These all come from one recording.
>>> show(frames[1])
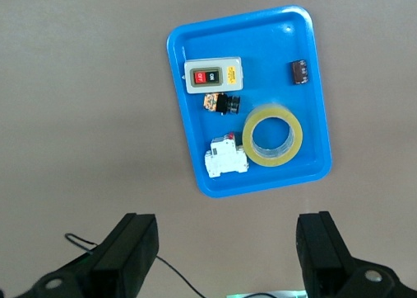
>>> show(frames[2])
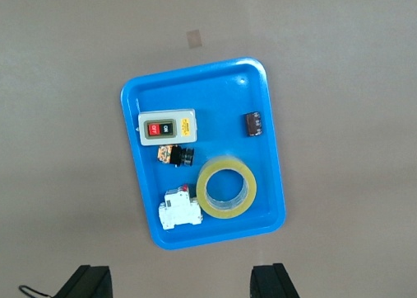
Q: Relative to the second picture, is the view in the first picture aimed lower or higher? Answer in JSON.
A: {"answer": "lower"}
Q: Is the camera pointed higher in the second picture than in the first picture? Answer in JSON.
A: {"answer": "yes"}
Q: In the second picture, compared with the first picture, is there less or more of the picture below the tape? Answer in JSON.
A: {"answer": "less"}
